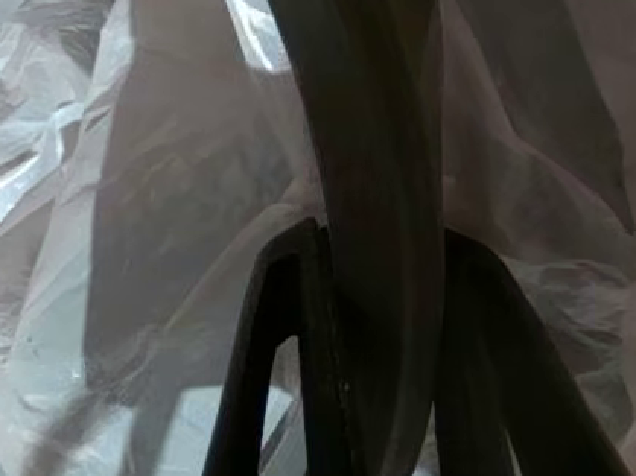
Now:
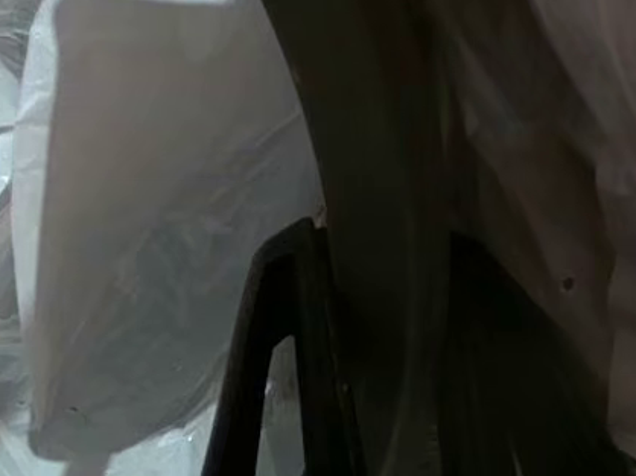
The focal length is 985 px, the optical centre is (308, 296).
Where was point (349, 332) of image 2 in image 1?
on the gripper
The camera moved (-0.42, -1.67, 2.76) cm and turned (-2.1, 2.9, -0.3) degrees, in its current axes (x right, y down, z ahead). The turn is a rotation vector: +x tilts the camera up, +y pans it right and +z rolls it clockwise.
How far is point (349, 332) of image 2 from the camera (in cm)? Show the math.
Match in image 1: it moves with the camera, so can't triangulate
Depth ≈ 11.1 cm
